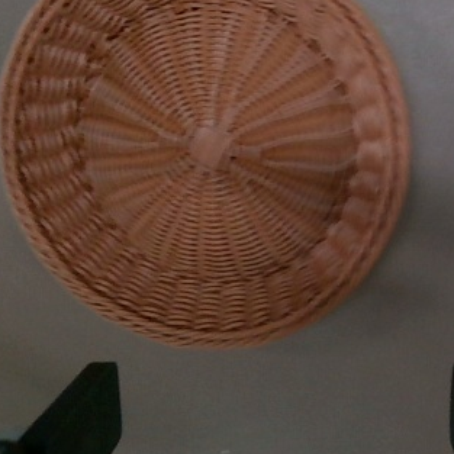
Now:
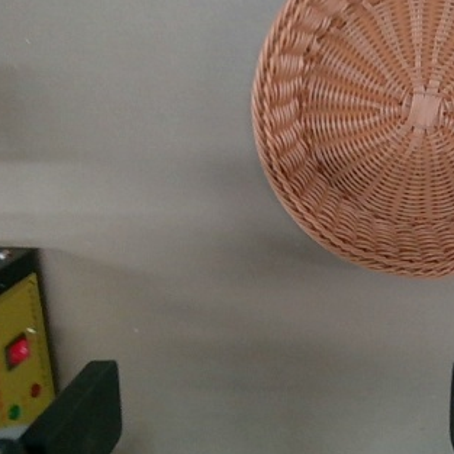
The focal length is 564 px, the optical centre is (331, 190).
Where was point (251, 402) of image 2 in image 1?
out of view
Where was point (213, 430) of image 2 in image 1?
out of view
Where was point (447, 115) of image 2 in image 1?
[235, 160]
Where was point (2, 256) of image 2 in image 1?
out of view
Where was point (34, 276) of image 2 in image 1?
out of view
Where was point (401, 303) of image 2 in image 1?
[158, 365]
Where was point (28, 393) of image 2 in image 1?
out of view
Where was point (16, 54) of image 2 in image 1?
out of view
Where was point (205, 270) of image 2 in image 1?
out of view
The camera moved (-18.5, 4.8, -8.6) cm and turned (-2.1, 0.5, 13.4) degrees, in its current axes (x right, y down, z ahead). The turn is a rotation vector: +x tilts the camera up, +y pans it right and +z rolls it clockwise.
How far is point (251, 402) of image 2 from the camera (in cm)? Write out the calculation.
Same point in image 1: out of view, so can't triangulate
Depth by eye ~ 60.9 cm
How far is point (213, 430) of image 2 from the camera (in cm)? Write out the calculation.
Same point in image 1: out of view, so can't triangulate
Depth by eye ~ 62.1 cm
